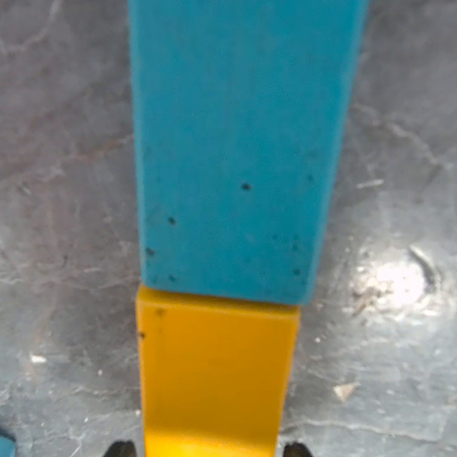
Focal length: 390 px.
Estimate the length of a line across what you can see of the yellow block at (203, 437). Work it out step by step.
Actual span ≈ 2.8 cm
Edge pixels: (144, 430), (275, 447)
Span in pixels = √((275 - 144)² + (447 - 430)²) = 132 px
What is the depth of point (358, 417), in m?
0.095
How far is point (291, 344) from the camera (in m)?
0.070
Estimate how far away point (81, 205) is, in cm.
7.7
